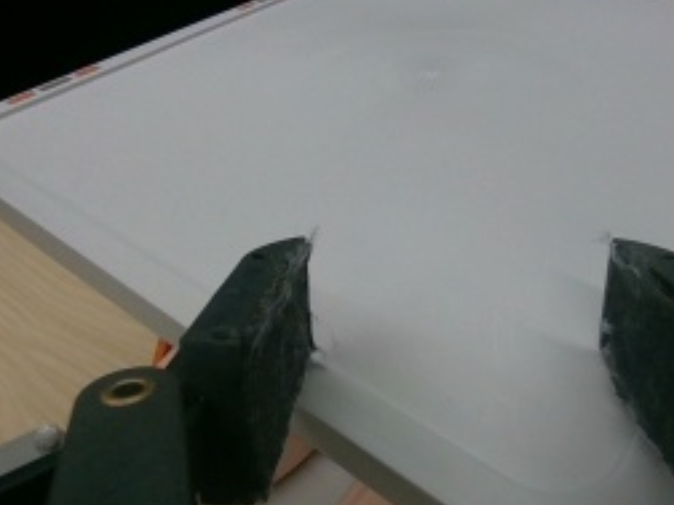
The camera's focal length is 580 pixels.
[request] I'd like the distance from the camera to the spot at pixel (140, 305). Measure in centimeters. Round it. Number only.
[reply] 12
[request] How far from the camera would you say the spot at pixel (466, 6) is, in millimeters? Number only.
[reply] 252
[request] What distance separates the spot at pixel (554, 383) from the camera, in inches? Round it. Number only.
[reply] 4
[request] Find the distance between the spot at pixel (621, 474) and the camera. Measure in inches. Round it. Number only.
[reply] 3
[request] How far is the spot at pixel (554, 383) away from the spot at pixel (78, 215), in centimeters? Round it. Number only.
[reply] 13
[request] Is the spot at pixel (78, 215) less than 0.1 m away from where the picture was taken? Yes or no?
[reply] no
